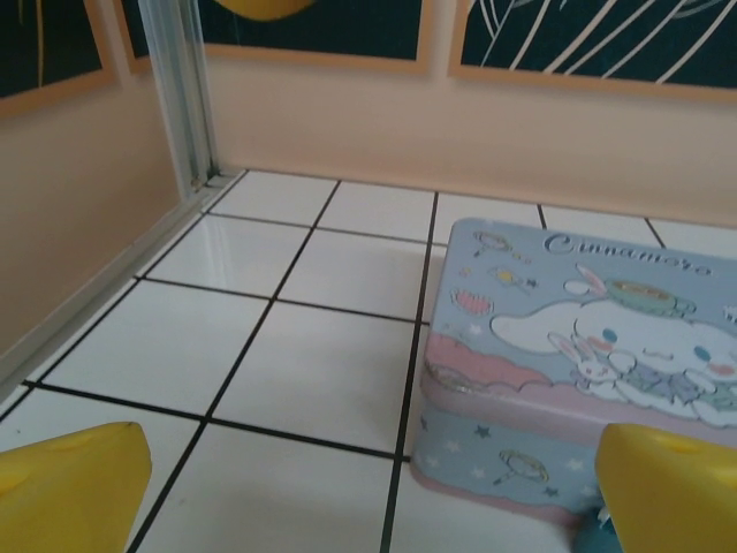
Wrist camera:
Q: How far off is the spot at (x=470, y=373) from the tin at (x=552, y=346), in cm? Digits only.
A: 3.8
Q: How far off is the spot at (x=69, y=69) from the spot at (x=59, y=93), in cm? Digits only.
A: 2.3
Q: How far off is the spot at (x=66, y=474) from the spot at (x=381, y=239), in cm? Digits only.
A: 32.3
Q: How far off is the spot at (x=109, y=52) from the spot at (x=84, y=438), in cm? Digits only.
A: 40.5
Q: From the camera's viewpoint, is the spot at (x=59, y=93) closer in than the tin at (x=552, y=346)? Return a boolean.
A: false
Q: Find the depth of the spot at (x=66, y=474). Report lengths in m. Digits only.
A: 0.071
